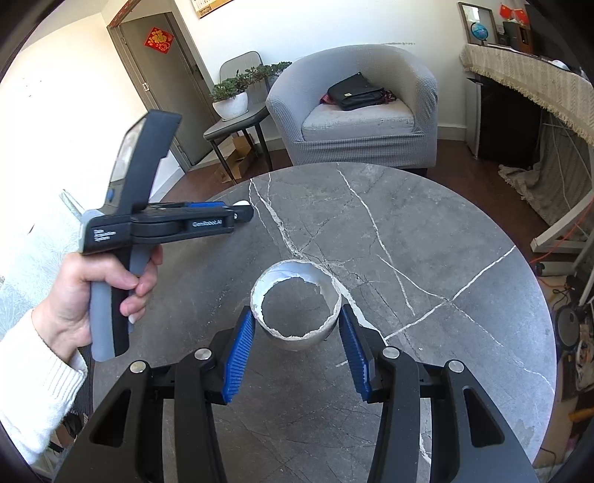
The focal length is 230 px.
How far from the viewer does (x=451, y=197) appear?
0.617 ft

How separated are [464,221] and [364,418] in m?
0.180

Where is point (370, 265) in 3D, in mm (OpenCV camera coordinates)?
(58, 11, 172)

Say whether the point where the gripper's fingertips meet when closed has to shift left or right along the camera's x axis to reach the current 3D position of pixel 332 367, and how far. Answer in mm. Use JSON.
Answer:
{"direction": "right", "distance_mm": 22}

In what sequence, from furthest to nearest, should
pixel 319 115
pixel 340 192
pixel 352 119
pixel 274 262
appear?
pixel 319 115 > pixel 352 119 > pixel 340 192 > pixel 274 262

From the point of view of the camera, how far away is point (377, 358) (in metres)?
0.076

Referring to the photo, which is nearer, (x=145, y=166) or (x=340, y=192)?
(x=145, y=166)

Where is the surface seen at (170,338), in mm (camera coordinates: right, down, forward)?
(-120, 84, 183)

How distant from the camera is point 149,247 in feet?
0.464

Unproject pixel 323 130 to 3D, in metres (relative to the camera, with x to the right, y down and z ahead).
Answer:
(0.113, -0.491, 0.840)

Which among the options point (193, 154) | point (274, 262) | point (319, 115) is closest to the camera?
point (274, 262)

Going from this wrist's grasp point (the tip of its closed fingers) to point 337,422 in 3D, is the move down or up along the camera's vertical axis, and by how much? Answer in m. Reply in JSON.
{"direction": "down", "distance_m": 0.066}

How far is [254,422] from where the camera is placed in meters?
0.118

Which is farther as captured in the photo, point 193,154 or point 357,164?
point 193,154

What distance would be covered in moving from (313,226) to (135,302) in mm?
174

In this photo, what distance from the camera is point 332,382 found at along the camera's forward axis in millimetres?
124

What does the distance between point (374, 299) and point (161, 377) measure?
13.8 centimetres

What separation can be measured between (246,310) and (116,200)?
120 mm

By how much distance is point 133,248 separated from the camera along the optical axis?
132 millimetres

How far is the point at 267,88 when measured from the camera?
115.6cm

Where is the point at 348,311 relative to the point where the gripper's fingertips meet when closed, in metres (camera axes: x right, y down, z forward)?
(0.025, -0.006, -0.020)

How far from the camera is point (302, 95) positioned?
889mm

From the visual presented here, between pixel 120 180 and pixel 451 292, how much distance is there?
24.9 cm

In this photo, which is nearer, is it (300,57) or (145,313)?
(145,313)

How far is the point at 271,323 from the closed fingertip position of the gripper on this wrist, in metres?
0.045

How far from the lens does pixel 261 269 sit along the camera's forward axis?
8.04 inches

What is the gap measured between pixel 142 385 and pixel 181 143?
8.387ft
